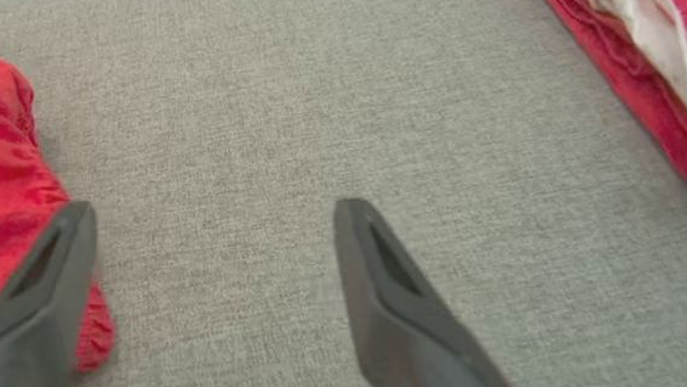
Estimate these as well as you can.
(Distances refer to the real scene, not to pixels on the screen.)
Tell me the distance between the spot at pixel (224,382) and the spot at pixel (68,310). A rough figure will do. Straight line: 3 in.
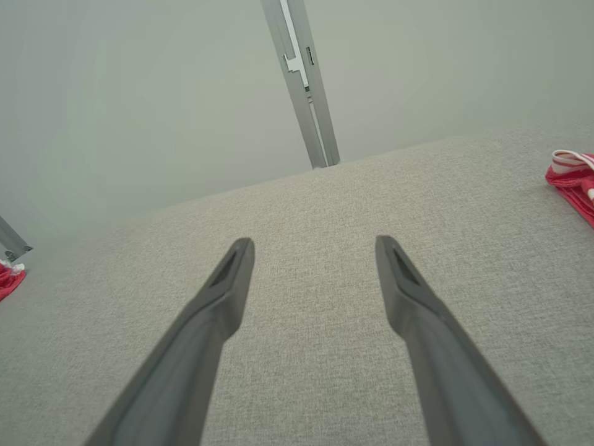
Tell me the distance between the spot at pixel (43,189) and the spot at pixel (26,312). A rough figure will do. Straight line: 26 in.
